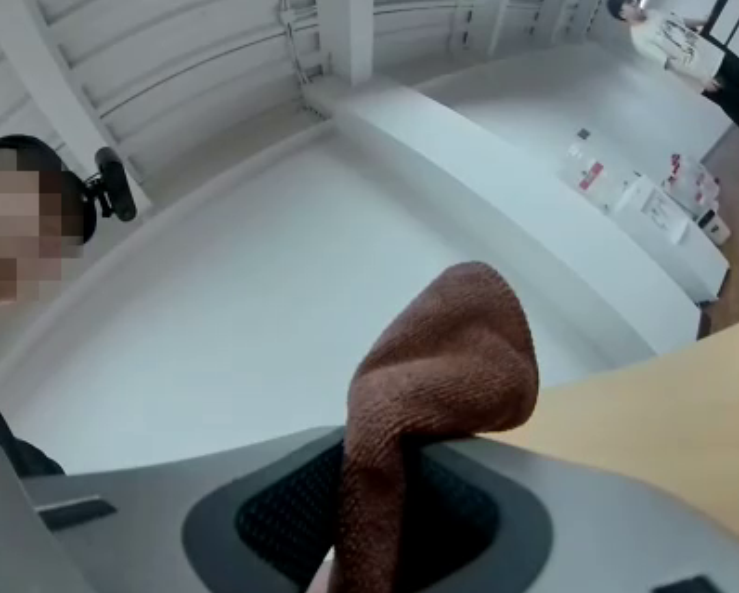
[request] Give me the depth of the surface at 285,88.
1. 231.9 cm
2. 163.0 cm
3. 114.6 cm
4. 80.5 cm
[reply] 2
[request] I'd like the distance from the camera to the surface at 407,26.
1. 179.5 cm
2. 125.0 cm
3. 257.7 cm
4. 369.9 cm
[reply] 1
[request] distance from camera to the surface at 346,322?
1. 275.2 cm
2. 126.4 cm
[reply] 2
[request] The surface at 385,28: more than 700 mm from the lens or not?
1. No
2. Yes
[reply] 2
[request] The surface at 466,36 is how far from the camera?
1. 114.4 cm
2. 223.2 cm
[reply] 2
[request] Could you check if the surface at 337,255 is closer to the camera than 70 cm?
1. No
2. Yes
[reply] 1
